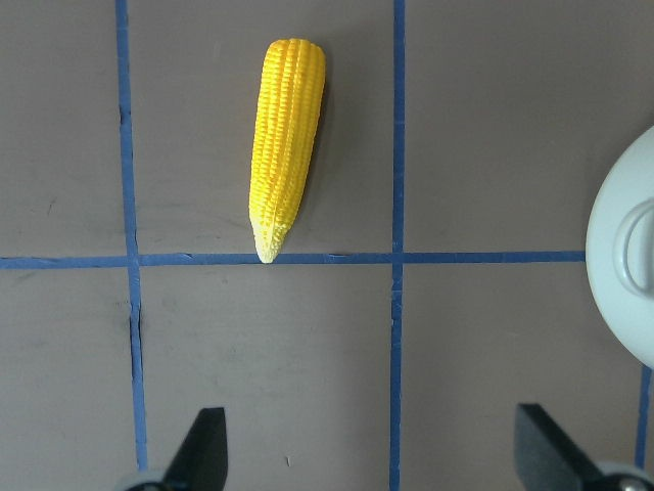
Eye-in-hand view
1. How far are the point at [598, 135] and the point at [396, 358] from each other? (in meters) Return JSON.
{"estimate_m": 0.272}
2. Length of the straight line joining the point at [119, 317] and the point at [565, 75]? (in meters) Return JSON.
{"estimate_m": 0.457}
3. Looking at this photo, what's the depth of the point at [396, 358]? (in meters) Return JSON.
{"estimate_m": 0.443}
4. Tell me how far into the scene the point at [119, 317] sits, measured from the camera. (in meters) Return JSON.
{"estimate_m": 0.433}
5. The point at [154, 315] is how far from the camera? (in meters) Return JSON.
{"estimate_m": 0.434}
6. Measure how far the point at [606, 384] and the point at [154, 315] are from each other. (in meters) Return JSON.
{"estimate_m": 0.430}
